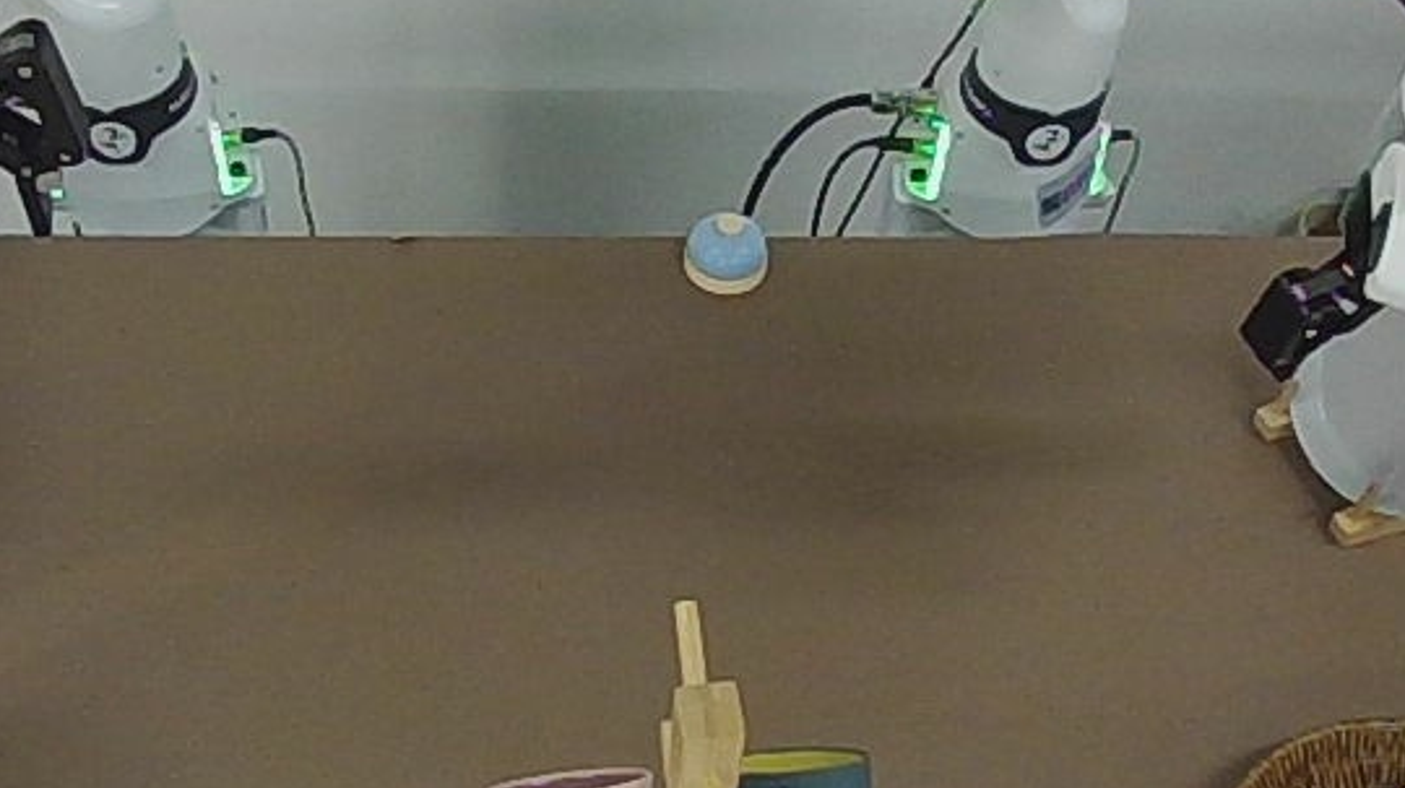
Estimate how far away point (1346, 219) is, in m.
0.790
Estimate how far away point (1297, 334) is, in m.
0.815
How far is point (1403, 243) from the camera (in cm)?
70.3
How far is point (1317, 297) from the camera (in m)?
0.802
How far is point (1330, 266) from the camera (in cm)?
80.8
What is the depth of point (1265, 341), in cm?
84.6
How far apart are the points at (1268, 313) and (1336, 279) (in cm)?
3.6
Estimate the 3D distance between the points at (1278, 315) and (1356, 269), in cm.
4.4
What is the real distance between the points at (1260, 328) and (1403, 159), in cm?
15.2
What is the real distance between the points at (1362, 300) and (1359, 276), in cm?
2.8
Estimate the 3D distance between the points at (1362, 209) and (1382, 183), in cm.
4.8
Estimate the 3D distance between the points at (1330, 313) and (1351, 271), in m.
0.042
